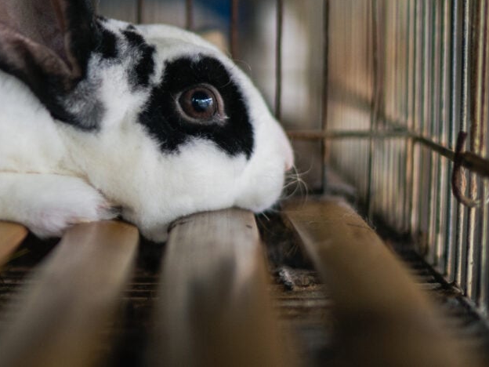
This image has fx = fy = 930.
**Question:** Guess how far the metal clip at (461, 180) is from the lens.
**Answer:** 52.3 cm, roughly.

**Question:** Along the viewing direction, how far away is the spot at pixel (23, 38)?
**Answer:** The depth is 50.3 cm.

**Question:** Need depth of the spot at pixel (81, 34) from the camera.
**Answer:** It's about 51.5 cm away.

**Question:** What is the depth value of the spot at pixel (187, 201)?
**Answer:** Roughly 52.7 cm.

**Question:** Distance, the spot at pixel (274, 147) to the metal clip at (461, 180)?
**Answer:** Somewhere around 11.4 cm.

**Question:** Please compute the straight-line distance between the spot at pixel (23, 38) and the spot at pixel (81, 34).
**Answer:** ~3.3 cm

**Question:** From the camera, how far is the spot at pixel (274, 147)?
**Answer:** The spot at pixel (274, 147) sits about 57.6 cm away.

